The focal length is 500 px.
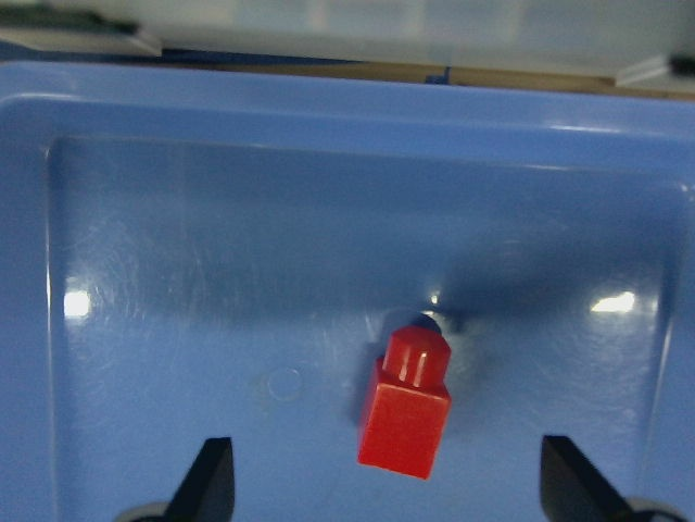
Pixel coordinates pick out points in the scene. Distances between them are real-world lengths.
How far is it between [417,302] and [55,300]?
0.168 m

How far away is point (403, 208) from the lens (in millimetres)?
223

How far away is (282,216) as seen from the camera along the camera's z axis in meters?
0.225

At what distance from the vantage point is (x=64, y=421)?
0.242 metres

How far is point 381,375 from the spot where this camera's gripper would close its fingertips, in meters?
0.052

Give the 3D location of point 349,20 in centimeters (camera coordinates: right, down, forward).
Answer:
(-0.1, -8.3, 17.4)

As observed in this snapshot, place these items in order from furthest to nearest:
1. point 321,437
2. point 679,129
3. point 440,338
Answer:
point 321,437 > point 440,338 > point 679,129

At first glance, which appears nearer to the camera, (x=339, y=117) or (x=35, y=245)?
(x=339, y=117)

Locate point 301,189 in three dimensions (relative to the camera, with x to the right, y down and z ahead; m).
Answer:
(-0.023, -0.031, 0.223)

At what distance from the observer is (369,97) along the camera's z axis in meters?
0.182

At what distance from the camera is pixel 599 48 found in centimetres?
18.0

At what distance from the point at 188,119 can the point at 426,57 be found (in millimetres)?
98

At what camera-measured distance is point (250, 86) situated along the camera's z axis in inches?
7.22

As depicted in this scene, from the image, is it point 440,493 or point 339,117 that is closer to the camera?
point 339,117

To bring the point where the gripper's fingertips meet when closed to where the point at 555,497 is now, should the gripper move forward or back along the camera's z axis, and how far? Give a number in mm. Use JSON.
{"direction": "back", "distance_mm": 25}

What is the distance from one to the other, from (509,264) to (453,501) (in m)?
0.119

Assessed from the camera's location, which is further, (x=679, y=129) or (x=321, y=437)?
(x=321, y=437)

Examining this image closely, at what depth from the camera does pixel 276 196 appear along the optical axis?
0.733 ft

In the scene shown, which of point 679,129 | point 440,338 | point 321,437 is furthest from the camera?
point 321,437

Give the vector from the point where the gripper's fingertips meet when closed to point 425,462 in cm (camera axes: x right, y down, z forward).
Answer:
(1.8, 2.5, 4.7)

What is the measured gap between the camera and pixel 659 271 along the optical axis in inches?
8.81

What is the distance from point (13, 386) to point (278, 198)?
14.6 centimetres

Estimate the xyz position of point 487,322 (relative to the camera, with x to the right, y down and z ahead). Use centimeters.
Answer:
(6.2, 2.8, 23.0)

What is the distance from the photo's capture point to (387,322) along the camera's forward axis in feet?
0.759

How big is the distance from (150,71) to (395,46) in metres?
0.093

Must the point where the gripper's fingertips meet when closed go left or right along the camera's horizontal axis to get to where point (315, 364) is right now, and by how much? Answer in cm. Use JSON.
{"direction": "left", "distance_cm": 2.9}

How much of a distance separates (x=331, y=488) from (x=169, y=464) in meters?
0.080
